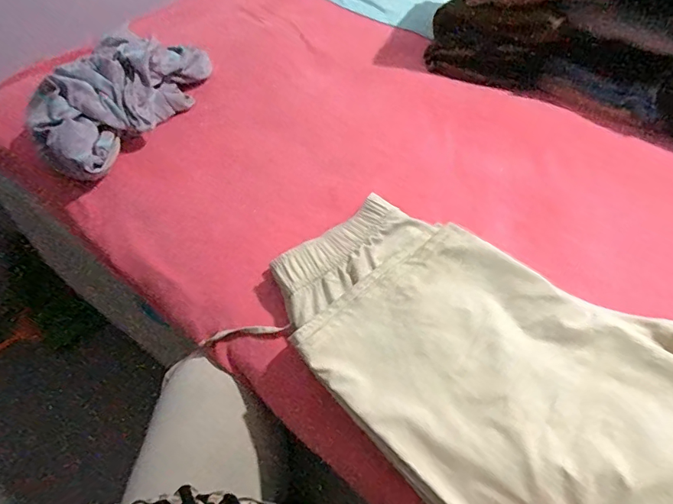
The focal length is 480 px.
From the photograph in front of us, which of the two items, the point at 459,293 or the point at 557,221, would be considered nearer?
the point at 459,293

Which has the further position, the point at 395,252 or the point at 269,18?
the point at 269,18

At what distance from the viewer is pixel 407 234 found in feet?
1.893

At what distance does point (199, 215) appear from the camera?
0.650m

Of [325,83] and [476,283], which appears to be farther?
[325,83]

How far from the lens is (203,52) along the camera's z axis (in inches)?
34.42

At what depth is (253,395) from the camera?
0.540m

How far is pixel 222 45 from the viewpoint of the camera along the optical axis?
94.0 centimetres

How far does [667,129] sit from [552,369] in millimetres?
492

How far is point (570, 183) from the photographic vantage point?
2.259 ft

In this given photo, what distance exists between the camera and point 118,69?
2.324 feet

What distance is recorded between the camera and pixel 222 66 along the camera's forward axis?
87.4cm

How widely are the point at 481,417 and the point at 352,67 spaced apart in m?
0.697

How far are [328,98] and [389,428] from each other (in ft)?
1.911

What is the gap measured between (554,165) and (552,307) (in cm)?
30.4

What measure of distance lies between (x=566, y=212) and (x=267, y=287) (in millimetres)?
412

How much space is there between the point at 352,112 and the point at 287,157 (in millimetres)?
161

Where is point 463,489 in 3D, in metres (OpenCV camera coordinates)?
(0.110, 0.205, 0.416)

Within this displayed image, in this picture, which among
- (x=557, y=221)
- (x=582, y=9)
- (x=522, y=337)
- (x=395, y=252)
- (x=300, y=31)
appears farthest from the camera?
(x=300, y=31)

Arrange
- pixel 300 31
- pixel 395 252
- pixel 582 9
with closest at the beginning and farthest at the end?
pixel 395 252 → pixel 582 9 → pixel 300 31

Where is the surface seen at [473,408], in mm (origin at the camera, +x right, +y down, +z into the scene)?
(126, 145, 446)

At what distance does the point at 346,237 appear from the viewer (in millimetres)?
572

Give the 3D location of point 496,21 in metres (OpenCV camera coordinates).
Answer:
(0.271, -0.392, 0.815)
